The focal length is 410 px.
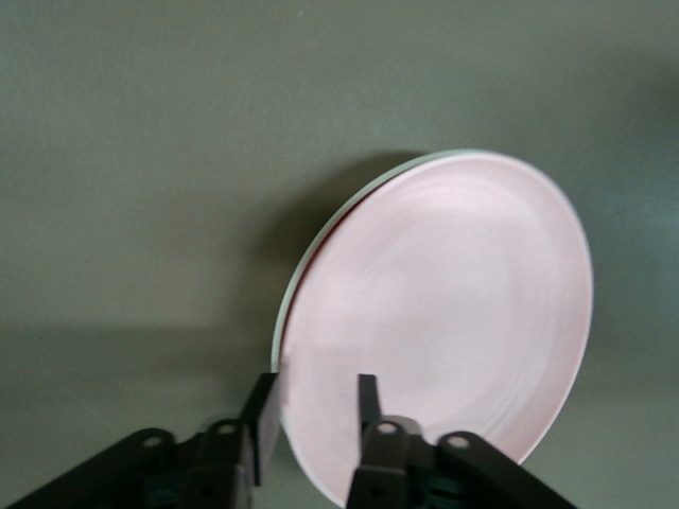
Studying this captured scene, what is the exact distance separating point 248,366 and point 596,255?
0.247 metres

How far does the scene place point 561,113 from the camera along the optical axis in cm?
24.5

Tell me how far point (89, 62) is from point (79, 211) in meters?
0.056

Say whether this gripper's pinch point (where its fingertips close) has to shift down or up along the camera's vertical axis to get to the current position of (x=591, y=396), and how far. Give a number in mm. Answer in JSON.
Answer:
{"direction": "down", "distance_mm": 46}

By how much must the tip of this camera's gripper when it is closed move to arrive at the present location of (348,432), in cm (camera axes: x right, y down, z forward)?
(1.3, 2.6, 4.5)

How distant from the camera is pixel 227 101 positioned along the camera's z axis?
172 millimetres

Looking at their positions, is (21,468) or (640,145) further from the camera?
(640,145)

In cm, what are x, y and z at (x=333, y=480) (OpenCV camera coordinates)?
(-0.4, 10.7, 19.6)

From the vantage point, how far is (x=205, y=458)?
0.334ft

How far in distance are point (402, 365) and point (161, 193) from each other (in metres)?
0.146

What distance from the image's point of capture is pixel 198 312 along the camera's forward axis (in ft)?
0.614

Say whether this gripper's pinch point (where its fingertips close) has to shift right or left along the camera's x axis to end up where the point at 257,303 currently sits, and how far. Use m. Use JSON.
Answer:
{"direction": "left", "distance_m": 0.031}

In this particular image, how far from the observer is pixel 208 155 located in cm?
17.3

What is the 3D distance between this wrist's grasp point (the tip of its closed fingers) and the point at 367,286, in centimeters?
6.6

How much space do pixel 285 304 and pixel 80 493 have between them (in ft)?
0.355

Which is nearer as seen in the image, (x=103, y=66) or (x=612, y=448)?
(x=103, y=66)

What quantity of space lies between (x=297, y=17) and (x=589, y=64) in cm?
18.2

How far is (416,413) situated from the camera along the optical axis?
0.231 meters

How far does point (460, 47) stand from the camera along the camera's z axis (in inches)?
8.21

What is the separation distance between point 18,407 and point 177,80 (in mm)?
148

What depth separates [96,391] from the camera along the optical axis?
177 millimetres

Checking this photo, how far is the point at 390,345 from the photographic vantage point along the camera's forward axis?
0.709ft

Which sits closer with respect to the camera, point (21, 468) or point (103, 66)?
point (103, 66)

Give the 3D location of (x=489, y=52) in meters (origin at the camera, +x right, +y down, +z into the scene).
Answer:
(0.078, -0.109, 0.216)

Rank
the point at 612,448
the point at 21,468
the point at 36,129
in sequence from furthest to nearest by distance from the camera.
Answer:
1. the point at 612,448
2. the point at 21,468
3. the point at 36,129

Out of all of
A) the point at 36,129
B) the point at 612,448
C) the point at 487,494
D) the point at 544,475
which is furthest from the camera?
the point at 612,448

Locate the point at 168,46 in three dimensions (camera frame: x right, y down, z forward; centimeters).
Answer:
(-6.8, -8.3, 15.9)
